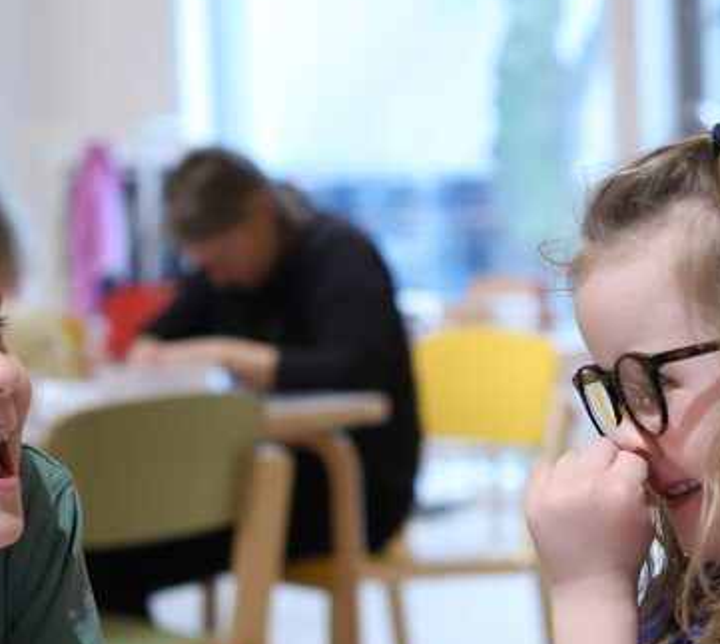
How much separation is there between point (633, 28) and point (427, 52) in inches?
45.1

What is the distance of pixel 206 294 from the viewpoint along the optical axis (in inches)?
167

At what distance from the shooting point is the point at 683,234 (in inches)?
44.8

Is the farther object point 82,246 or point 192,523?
point 82,246

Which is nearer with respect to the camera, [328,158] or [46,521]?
[46,521]

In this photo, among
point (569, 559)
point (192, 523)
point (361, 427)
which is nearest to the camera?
point (569, 559)

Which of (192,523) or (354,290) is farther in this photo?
(354,290)

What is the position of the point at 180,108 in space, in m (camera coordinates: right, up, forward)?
(-0.68, 0.81, 7.87)

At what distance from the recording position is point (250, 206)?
389 centimetres

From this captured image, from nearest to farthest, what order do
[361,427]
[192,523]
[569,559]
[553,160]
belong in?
[569,559] → [192,523] → [361,427] → [553,160]

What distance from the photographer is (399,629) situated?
3971 mm

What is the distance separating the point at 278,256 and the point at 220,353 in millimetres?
225

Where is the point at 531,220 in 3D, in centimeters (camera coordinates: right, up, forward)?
(60, 36, 733)

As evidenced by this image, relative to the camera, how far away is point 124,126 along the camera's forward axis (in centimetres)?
803

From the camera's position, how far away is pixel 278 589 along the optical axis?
228 inches

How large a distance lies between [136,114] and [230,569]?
4613 millimetres

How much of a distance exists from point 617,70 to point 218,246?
9.78 ft

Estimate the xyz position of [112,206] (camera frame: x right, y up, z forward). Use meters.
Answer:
(-0.89, 0.42, 7.48)

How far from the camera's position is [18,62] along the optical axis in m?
8.14

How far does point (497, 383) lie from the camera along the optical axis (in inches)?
162

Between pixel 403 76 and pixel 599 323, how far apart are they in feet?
21.3

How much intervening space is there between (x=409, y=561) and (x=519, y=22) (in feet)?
12.5

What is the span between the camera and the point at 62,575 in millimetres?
1184
